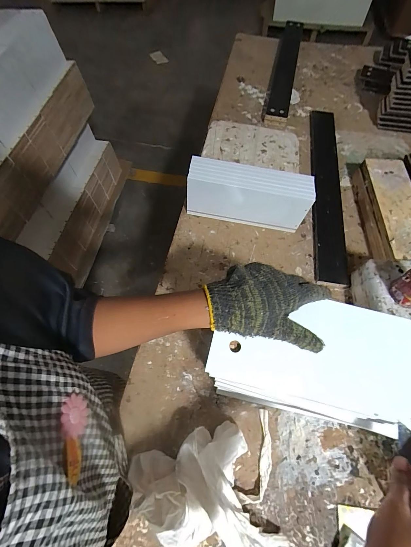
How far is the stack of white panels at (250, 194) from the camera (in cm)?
62.6
